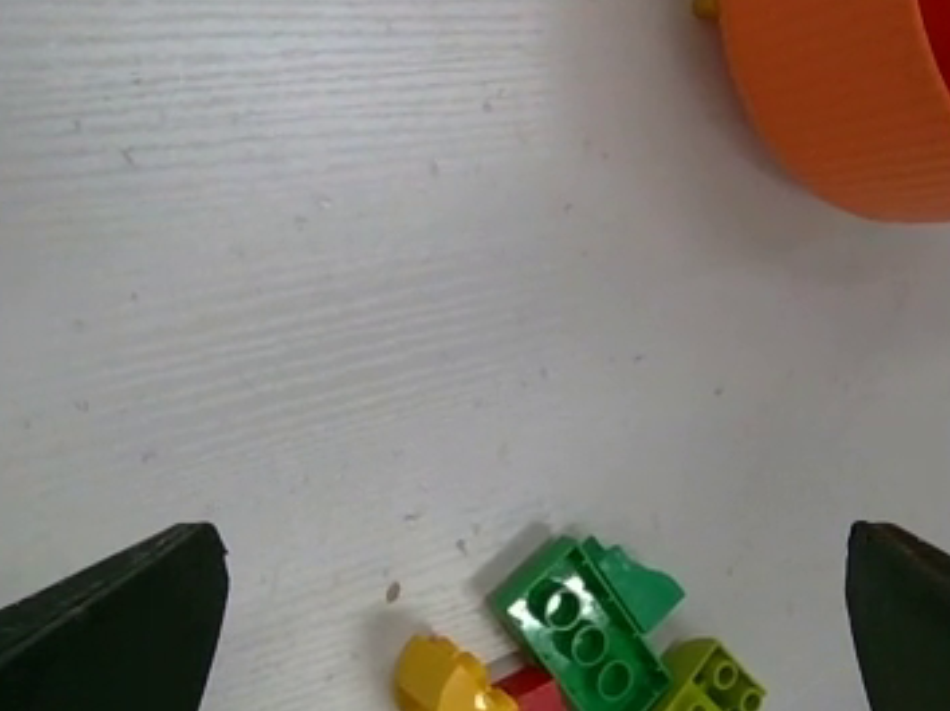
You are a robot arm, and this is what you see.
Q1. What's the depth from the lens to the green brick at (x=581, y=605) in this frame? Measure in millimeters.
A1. 320mm

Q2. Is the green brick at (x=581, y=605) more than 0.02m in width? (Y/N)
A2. Y

